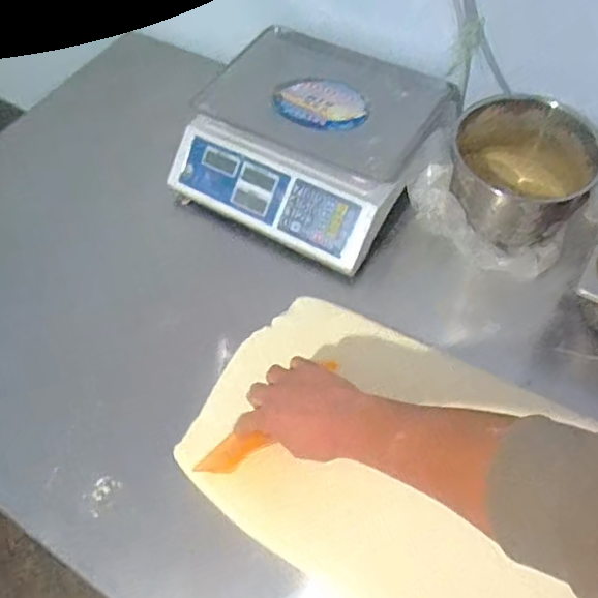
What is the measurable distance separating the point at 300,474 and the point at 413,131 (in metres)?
0.487

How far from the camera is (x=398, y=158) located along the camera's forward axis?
32.64 inches

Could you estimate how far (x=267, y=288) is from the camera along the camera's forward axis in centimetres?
85.5

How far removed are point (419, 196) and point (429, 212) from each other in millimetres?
27

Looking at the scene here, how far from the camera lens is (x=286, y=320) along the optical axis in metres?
0.803

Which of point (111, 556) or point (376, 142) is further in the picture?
point (376, 142)

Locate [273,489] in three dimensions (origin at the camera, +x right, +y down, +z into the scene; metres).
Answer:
(-0.029, 0.219, 0.687)

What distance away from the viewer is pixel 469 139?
96.5 centimetres

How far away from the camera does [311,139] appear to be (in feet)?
2.866

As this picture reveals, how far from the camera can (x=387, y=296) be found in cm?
86.0

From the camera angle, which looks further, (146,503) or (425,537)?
(146,503)

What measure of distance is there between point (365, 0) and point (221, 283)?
470 mm

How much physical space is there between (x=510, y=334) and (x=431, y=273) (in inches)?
5.29

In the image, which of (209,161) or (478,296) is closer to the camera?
(478,296)

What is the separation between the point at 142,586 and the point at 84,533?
8.9 cm

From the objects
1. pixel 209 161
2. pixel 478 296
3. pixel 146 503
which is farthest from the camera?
pixel 209 161

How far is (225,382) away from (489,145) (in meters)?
0.554

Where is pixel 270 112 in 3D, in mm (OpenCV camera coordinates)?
(-43, -280, 901)

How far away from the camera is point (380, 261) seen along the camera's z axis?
0.867 meters

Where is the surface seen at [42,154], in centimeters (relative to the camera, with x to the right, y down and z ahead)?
(-44.4, -25.0, 104.2)

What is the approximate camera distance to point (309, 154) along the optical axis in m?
0.863

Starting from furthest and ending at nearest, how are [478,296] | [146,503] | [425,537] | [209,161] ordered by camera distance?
1. [209,161]
2. [478,296]
3. [146,503]
4. [425,537]

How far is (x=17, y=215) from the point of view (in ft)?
3.345
